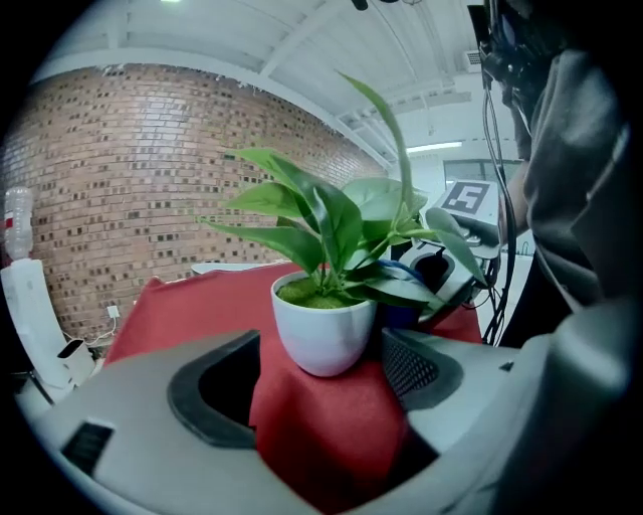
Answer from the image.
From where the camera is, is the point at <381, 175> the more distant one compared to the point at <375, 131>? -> Yep
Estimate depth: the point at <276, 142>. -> 5.2 ft
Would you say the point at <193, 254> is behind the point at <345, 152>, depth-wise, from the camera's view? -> Nope
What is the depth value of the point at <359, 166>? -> 9.9 ft
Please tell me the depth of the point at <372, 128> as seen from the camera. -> 8.3 ft
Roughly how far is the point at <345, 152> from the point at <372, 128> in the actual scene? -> 2.8 ft
